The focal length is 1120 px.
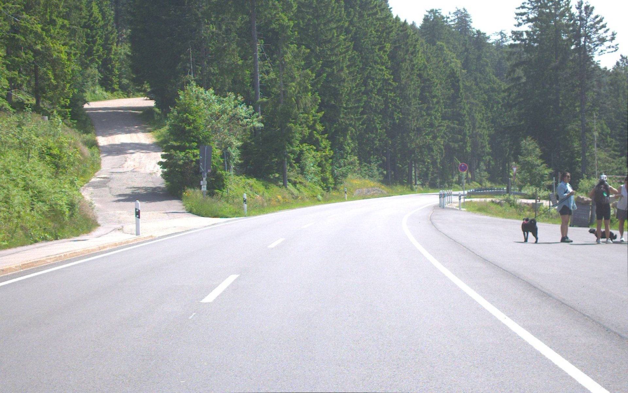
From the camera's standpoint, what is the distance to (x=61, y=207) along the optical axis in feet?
113

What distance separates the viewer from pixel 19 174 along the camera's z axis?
34878 millimetres

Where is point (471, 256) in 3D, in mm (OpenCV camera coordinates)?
(3169, 1259, 22298)

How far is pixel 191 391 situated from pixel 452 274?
1047 cm

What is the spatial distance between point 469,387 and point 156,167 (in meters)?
63.4

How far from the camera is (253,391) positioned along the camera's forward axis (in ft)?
27.0

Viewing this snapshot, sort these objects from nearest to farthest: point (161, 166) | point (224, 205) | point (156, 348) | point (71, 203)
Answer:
point (156, 348), point (71, 203), point (224, 205), point (161, 166)

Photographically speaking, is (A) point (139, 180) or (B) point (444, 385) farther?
(A) point (139, 180)

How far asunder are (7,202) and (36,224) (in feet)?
3.45

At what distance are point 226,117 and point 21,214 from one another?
30559 millimetres

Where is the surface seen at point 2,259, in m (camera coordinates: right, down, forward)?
(-6.09, 1.31, 22.03)

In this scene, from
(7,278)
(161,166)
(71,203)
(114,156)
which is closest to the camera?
(7,278)

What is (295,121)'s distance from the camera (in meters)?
79.1

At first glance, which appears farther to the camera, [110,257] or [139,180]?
[139,180]

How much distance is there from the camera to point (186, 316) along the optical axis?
40.8 feet

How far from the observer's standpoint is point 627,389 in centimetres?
823

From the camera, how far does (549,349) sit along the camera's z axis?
10052 millimetres

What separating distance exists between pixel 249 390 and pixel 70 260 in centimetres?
1456

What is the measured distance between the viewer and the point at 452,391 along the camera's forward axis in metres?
8.02

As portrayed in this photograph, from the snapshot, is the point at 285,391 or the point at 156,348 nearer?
the point at 285,391

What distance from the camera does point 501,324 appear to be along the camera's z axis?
1173 centimetres

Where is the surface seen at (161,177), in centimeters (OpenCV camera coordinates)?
(-873, -89, 6500)

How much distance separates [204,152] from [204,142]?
640 millimetres
